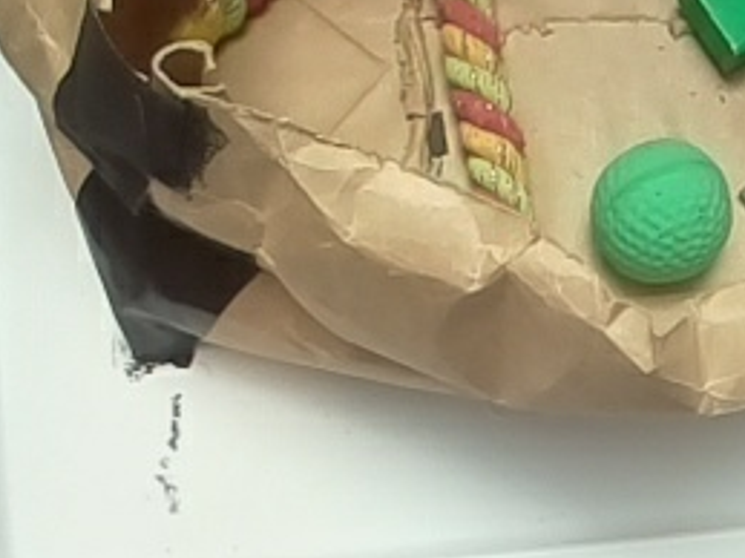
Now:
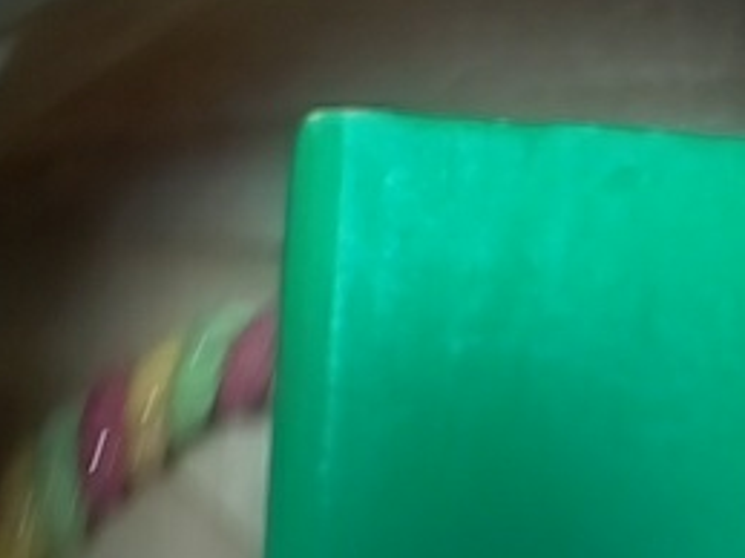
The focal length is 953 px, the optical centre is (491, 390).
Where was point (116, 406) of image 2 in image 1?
out of view
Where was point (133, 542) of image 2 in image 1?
[270, 25]
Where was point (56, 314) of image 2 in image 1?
out of view
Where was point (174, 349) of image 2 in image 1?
out of view
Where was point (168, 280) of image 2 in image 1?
out of view
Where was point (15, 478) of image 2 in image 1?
out of view
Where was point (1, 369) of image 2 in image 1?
out of view
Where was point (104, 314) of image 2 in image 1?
out of view
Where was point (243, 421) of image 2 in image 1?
out of view
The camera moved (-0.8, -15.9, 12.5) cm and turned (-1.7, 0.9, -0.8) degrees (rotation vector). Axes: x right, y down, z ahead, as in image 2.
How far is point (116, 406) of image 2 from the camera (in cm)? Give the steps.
Same point in image 1: out of view, so can't triangulate
Estimated depth: about 17.4 cm
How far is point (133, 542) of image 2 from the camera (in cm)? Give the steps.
Same point in image 1: (270, 25)
Lens distortion: small
Corrected for the turn = (270, 25) rotated by (1.7, -0.9, 0.8) degrees = (257, -12)
Disparity in y = -12 - 542 = -554 px
Pixels from centre = -12 - 390 = -402 px
Depth = (focal length * move down - pixels from centre * move ahead) / disparity = (953 * (-15.9) - (-402) * 12.5) / (-554) = (-15152.7 - (-5025)) / (-554) = -10127.7 / (-554) = 18.3 cm
